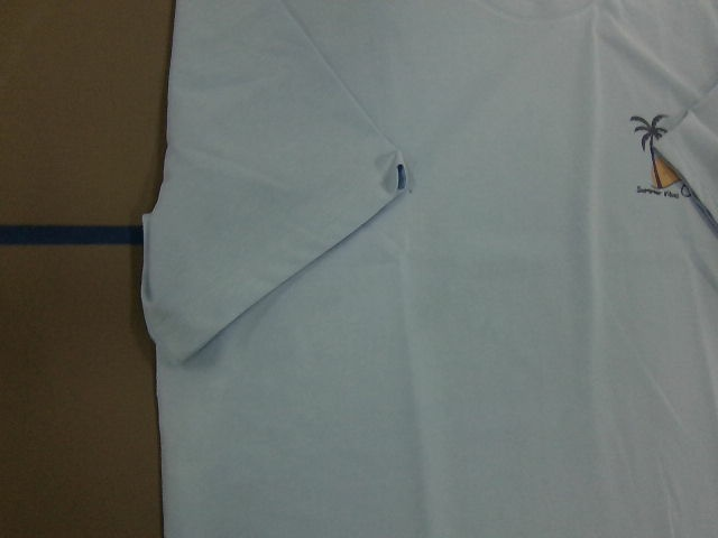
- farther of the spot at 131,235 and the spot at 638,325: The spot at 638,325.
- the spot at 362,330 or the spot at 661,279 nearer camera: The spot at 362,330.
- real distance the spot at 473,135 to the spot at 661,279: 0.173 m.
